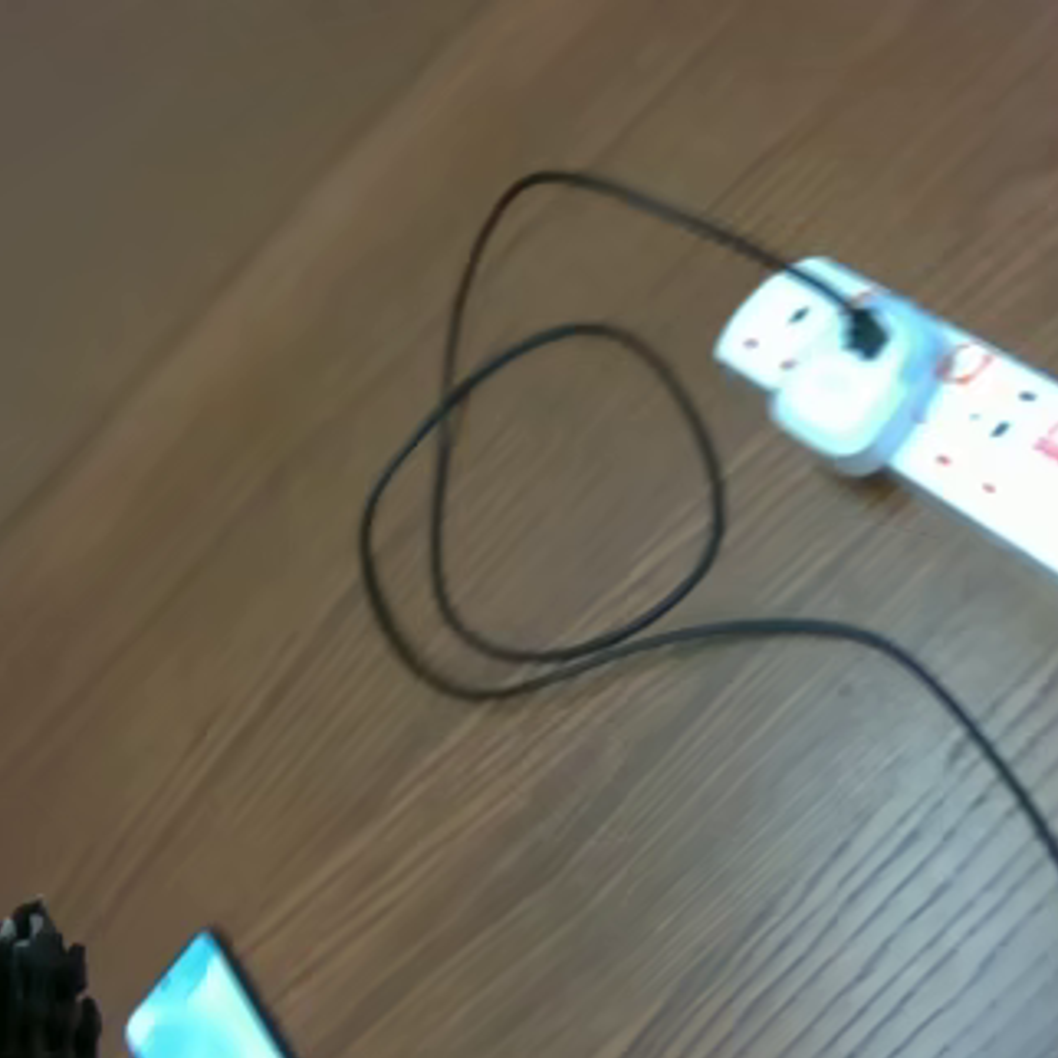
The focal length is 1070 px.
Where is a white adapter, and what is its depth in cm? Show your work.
Pixel: (990, 432)
Edges: (915, 484), (989, 345)
Span in pixels = √((989 - 915)² + (484 - 345)²) = 157 px
Actual span ≈ 6.7 cm
Distance from the camera = focal length · actual span / span in pixels = 1070 · 6.7 / 157 = 45.7 cm
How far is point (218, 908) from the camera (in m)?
0.566
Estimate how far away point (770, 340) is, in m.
0.490
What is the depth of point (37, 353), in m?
0.681
